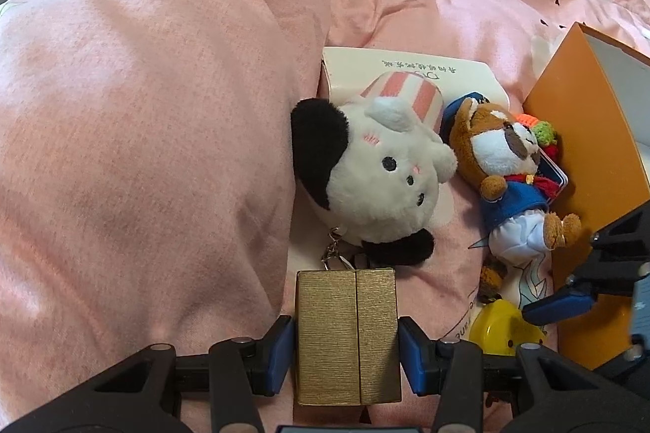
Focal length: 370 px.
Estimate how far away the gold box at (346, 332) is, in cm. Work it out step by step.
Real span ~ 5.5 cm
Edges: (344, 270), (349, 405)
Apparent span = sqrt((349 - 344)**2 + (405 - 270)**2) = 135 px
Depth = focal length * real span / apparent span = 370 * 5.5 / 135 = 15.1 cm
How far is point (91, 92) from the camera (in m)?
0.089
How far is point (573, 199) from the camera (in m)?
0.248
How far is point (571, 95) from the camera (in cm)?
25.2
